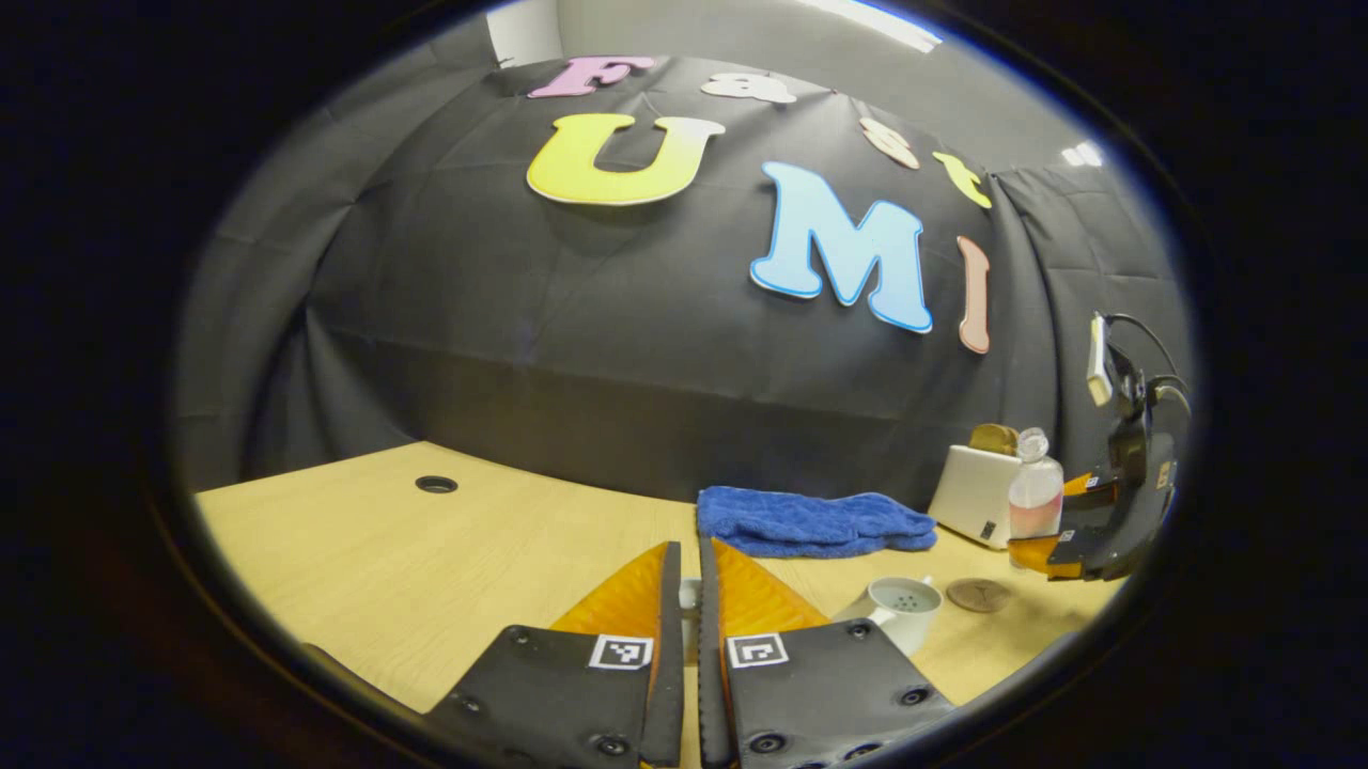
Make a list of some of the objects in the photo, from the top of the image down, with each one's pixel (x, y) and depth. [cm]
yellow letter U: [564, 170]; 44.7 cm
blue letter M: [808, 210]; 51.0 cm
blue towel: [755, 522]; 37.3 cm

